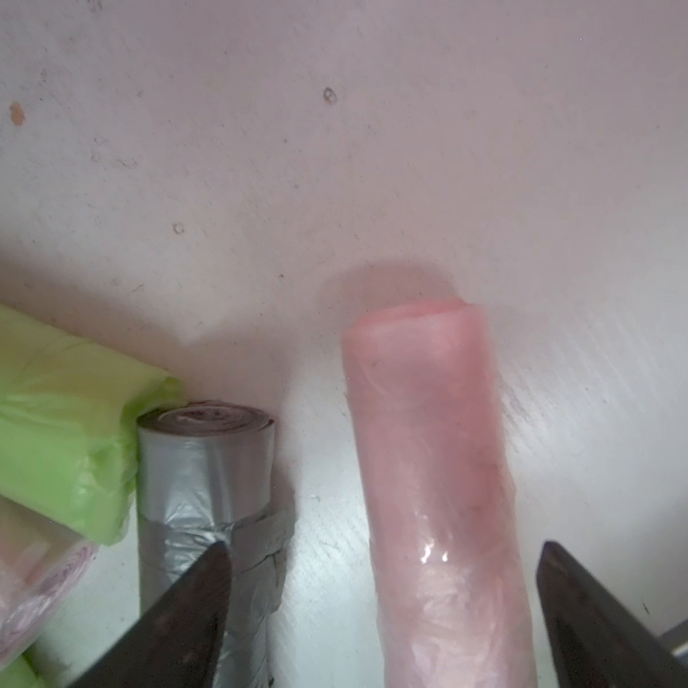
Figure out whether the grey roll at pixel (205, 442) lies left or right of the hand. left
how far is the light green roll at pixel (10, 399) away from the gripper tips
I need it in cm. Leave out the unit. 12.9
How do I reposition the tool tip sideways and up or down so it's aimed at the pink roll at pixel (415, 352) in cm? 0.9 right, then 3.2 up
In the direction the gripper is pointing, how far off is the grey roll at pixel (205, 442) in cm? Leave out the unit. 3.9
Along the direction of approach, how far does the pink roll at pixel (415, 352) lie ahead of the tips in cm? Leave out the unit. 4.5
